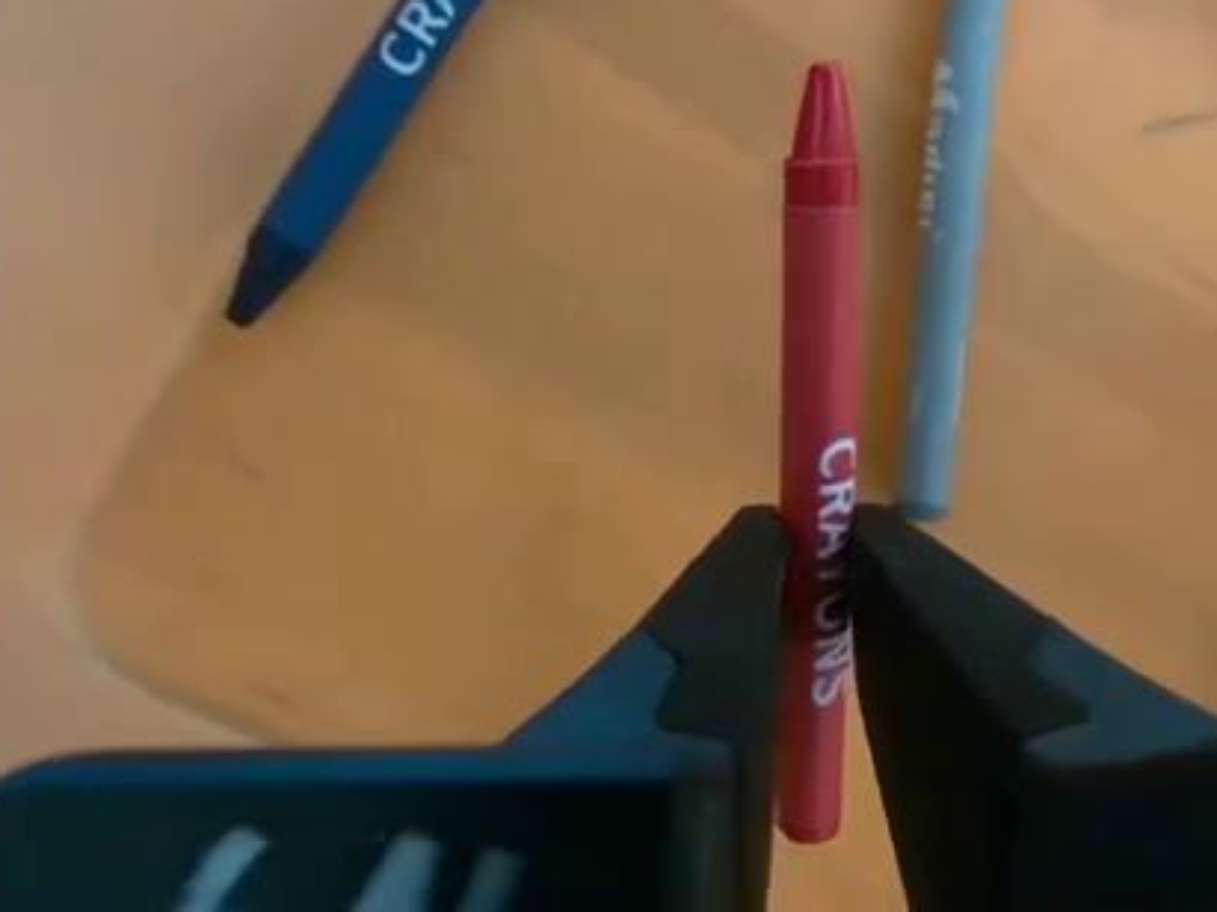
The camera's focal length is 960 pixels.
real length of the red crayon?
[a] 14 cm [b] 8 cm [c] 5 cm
b
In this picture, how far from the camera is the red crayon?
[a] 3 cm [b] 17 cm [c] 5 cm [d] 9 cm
d
